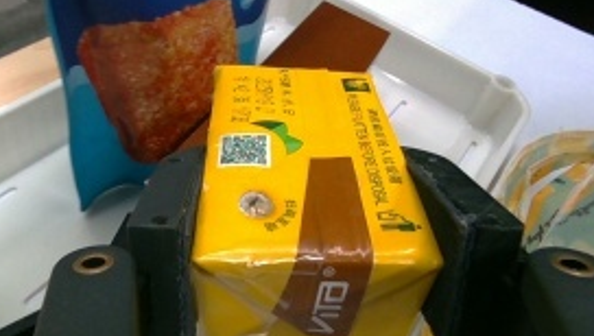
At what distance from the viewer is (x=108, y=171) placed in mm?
225

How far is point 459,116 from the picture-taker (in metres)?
0.350

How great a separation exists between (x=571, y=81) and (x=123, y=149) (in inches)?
15.07

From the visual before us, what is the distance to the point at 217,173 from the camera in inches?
3.51

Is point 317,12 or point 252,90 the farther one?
point 317,12

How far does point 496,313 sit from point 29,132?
8.94 inches

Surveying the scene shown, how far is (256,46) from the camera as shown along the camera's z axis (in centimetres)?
24.6

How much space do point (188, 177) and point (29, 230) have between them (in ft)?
0.542

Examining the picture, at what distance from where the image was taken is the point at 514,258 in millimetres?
77

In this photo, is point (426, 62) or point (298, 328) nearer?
point (298, 328)

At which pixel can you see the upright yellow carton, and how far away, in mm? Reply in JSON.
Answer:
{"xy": [309, 245], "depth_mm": 79}

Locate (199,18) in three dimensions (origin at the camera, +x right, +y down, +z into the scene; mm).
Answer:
(-39, -60, 187)

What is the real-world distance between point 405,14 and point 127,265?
425 mm

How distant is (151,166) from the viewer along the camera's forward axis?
0.233 metres

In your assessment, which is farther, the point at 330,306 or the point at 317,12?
the point at 317,12

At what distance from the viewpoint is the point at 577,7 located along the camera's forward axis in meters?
0.718

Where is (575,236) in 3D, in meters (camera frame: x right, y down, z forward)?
(0.098, 0.024, 0.176)

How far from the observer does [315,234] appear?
0.267 ft
